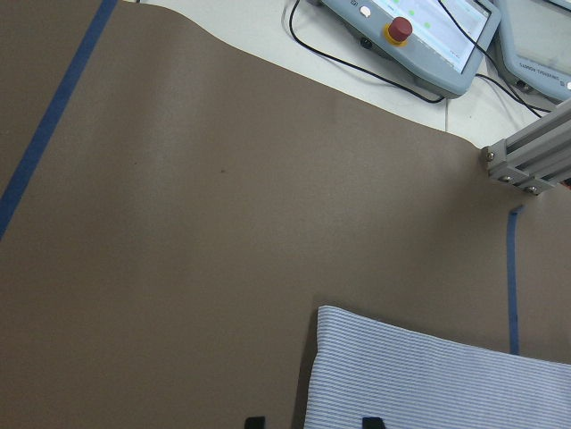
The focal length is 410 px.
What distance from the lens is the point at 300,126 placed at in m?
0.349

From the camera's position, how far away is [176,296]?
270mm

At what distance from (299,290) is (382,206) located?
10.8cm

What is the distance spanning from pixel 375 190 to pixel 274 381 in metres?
0.175

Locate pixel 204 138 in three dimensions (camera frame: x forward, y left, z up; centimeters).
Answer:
(31.4, 6.1, 5.9)

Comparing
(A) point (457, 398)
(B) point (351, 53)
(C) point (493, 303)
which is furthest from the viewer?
(B) point (351, 53)

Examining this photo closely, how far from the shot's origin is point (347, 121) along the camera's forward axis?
1.212 feet

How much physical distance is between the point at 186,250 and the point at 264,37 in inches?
13.01

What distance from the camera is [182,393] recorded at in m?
0.253

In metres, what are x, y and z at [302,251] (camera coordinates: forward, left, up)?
(0.313, -0.013, -0.026)

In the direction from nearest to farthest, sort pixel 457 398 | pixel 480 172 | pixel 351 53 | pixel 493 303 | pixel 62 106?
pixel 62 106
pixel 457 398
pixel 493 303
pixel 480 172
pixel 351 53

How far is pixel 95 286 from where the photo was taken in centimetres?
25.5

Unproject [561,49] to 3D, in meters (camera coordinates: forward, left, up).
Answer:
(0.678, -0.454, 0.275)

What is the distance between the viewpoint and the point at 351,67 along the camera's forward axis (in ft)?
1.770

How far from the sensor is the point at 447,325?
0.340 m

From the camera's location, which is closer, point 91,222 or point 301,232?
point 91,222

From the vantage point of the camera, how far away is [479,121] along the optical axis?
59.5 cm

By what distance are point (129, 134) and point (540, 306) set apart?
0.382 meters

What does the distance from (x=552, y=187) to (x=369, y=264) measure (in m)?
0.218

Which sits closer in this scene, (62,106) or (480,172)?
(62,106)

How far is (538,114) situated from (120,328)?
634mm

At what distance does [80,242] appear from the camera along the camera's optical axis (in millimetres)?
260

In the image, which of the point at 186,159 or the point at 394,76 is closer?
the point at 186,159
